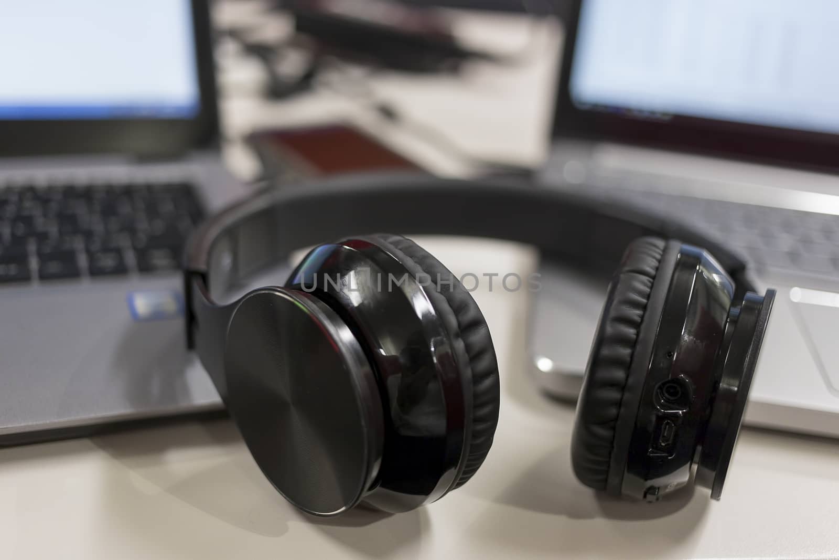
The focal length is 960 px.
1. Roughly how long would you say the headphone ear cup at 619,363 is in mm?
Approx. 72 millimeters.
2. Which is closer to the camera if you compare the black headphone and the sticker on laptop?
The black headphone.
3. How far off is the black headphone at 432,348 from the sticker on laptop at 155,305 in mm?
Approx. 149 millimeters.
